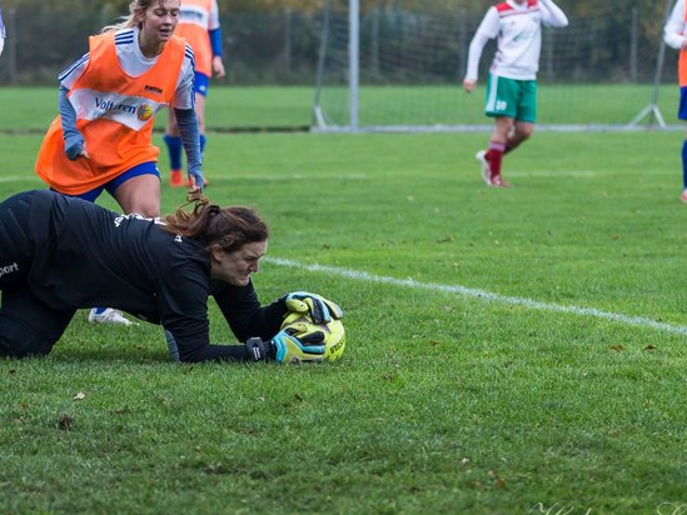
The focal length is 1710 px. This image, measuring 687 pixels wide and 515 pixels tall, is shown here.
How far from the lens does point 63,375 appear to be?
20.8 feet

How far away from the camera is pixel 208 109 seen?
105ft

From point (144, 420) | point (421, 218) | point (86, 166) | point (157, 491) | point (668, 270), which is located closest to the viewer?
point (157, 491)

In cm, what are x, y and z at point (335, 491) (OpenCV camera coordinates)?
(-2, 64, 471)

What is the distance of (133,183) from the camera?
308 inches

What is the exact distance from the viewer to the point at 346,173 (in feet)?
56.3

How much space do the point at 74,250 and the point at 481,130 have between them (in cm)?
2016

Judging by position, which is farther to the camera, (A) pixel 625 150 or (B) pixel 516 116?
(A) pixel 625 150

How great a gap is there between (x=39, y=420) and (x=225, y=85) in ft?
124

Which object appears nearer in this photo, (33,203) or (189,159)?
(33,203)

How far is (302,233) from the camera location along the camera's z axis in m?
11.5

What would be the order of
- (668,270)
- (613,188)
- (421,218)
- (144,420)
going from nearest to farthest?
(144,420) → (668,270) → (421,218) → (613,188)

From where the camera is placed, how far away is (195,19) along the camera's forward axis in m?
15.7

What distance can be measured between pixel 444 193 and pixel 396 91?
17.9 meters

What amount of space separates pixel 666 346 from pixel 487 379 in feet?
3.54

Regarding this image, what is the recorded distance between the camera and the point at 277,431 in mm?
5399

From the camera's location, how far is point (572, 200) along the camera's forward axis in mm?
14188

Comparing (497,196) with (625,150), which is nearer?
(497,196)

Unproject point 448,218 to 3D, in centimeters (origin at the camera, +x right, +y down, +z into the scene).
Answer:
(76, -29, 1262)

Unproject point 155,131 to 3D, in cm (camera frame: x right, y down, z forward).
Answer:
(-204, -137, 1857)

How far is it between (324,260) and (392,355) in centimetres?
324

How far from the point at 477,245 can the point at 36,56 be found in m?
35.6

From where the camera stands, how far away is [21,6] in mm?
45002
